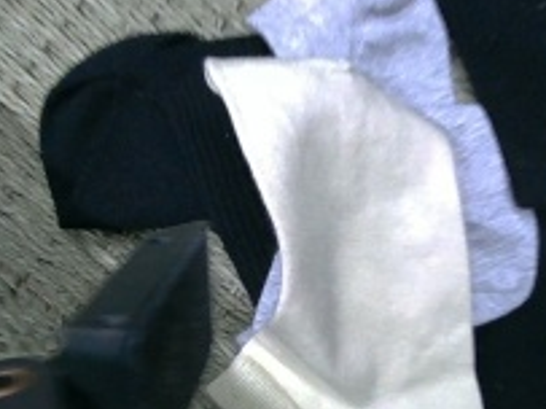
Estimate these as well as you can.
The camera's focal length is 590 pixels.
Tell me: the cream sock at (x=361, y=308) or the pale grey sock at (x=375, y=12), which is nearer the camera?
The closer one is the cream sock.

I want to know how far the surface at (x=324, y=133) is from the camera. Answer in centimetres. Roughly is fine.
It's about 17 centimetres away.

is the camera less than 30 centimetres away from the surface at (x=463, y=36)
Yes.

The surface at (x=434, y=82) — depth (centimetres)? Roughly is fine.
Roughly 21 centimetres.

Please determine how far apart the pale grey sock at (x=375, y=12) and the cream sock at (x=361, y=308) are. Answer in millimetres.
Around 103 millimetres.

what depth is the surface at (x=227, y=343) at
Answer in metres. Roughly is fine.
0.22 metres, roughly.

